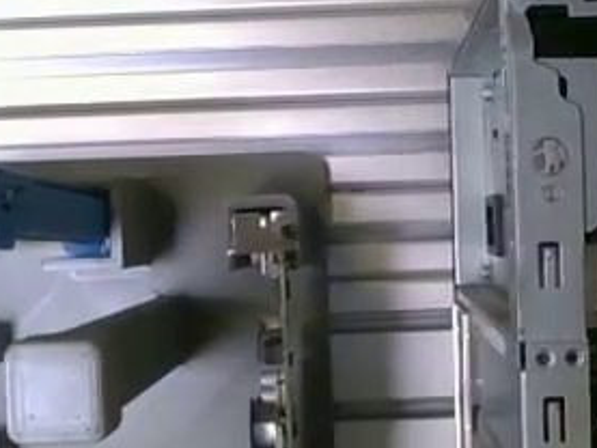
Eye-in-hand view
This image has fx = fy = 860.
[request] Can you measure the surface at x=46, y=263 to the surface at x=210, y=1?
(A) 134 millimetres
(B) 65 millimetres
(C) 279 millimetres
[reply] A
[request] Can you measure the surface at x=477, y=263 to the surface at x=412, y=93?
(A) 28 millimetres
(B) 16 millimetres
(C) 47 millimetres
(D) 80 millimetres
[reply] D
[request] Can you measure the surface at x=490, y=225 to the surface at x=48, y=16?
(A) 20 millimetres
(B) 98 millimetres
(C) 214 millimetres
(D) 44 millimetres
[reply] C
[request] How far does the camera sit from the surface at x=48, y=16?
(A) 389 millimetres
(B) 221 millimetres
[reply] A
